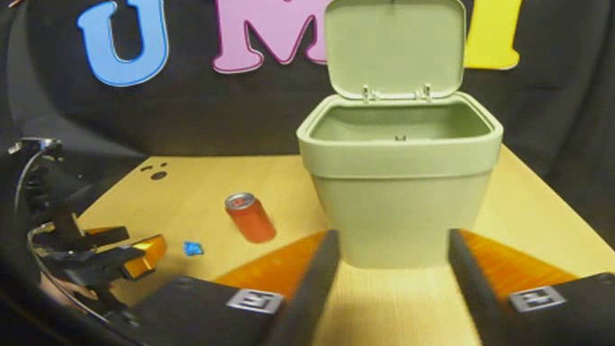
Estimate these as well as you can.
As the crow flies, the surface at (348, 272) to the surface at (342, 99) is 12 inches.
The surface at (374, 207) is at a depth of 11 inches.
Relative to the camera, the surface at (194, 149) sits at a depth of 30 inches.
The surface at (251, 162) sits 31 inches from the camera.
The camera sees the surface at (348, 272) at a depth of 16 inches.
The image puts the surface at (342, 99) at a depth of 16 inches.
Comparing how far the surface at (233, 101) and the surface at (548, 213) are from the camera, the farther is the surface at (233, 101).
